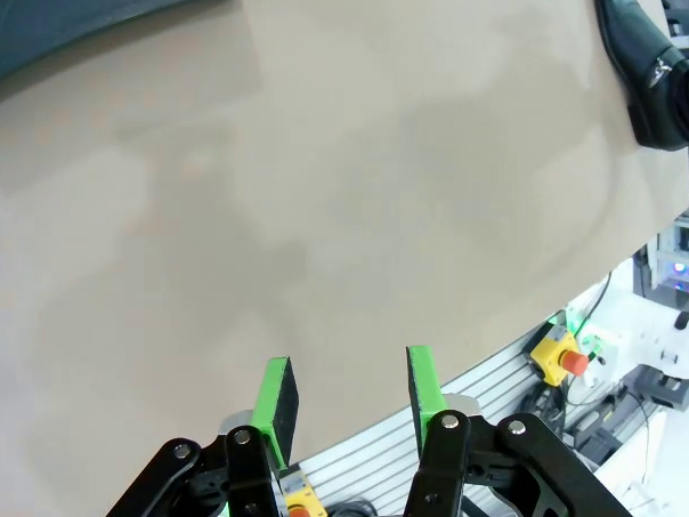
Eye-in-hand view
Measured from the camera, the spot at 423,154 is 35.1 centimetres away.
Relative to the camera, the spot at 497,207 sits at a depth of 39.5 centimetres.
The real-world distance between the spot at 643,16 and the spot at 423,154 is approximately 40.3 centimetres.
In camera coordinates, the spot at 523,27 has a depth of 36.7 centimetres.
The z-distance from the camera to the spot at 576,325 is 67.3 centimetres.
Judging by eye, the spot at 91,128 is 24.7 centimetres from the camera.
The spot at 183,430 appears at a camera distance of 31.7 centimetres.
